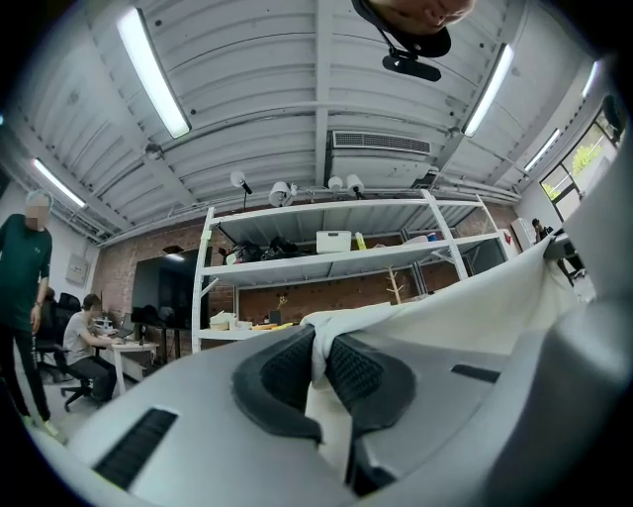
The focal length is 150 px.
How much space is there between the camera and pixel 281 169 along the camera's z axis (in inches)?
70.53

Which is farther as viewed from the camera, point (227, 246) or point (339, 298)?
point (227, 246)

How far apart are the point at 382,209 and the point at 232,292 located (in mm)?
1692

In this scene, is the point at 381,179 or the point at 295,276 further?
the point at 381,179

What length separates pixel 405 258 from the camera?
1.169 metres

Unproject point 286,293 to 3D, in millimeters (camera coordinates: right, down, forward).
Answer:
(-304, 407, 1454)

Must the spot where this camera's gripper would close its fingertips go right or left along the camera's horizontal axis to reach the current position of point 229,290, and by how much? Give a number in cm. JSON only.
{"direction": "left", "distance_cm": 94.4}

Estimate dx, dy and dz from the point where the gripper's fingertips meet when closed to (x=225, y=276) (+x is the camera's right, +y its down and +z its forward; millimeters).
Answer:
(-687, 122, 889)

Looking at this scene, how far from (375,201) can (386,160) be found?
81.4cm

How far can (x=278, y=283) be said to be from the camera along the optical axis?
144.0cm

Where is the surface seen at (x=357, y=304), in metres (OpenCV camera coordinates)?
(0.409, 0.513, 1.417)

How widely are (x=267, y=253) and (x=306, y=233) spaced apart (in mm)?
593

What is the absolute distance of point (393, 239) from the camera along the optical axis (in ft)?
5.505

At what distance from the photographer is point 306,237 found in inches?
60.04

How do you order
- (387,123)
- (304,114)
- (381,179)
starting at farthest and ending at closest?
(381,179), (387,123), (304,114)

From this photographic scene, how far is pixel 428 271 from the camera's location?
1538 mm

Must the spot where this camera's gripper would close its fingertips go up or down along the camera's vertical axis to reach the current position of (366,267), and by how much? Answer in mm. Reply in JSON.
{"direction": "down", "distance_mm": 79}

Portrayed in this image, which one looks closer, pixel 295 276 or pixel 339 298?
pixel 295 276

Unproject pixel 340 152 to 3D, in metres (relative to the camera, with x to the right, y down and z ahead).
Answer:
(0.259, -1.077, 1.416)

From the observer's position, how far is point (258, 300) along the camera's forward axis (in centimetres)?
141.8

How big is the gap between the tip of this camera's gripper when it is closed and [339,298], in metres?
1.408

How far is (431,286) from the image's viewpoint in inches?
57.91

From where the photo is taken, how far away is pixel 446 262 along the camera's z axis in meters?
1.583

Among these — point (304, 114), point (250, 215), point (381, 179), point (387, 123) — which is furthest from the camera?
point (381, 179)

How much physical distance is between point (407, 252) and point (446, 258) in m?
0.441

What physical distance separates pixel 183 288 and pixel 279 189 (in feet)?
3.923

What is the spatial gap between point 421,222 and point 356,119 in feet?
4.513
